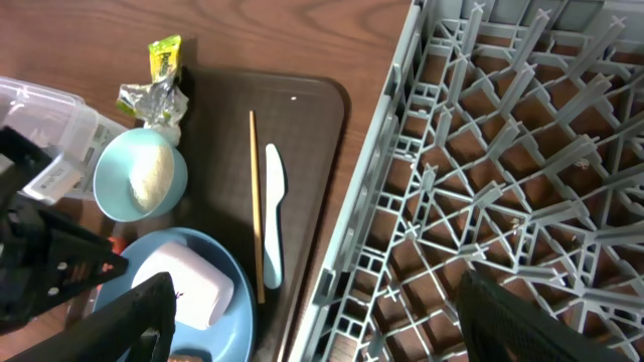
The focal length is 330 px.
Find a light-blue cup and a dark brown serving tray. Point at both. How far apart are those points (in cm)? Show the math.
Light-blue cup: pixel (113, 189), depth ~ 43.2 cm
Dark brown serving tray: pixel (296, 104), depth ~ 42.5 cm
Difference in the image plane ~ 26.9 cm
Depth difference = 43.2 - 42.5 = 0.7 cm
Distance = sqrt(difference in the image plane**2 + depth difference**2) = sqrt(26.9**2 + 0.7**2) = 26.9 cm
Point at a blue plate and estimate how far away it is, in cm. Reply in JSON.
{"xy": [224, 342], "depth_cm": 37.0}
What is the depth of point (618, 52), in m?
0.328
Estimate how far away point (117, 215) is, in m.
0.412
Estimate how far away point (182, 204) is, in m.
0.432
